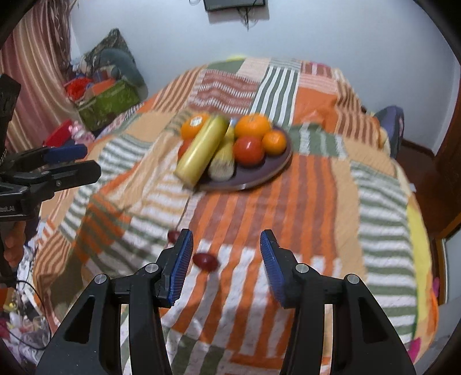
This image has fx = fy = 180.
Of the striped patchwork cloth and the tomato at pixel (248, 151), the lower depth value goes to the striped patchwork cloth.
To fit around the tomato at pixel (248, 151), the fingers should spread 0.044 metres.
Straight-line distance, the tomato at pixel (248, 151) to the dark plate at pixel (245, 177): 0.037 metres.
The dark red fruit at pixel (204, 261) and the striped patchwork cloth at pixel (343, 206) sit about 0.176 metres from each other.
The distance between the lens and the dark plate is 0.244 metres.
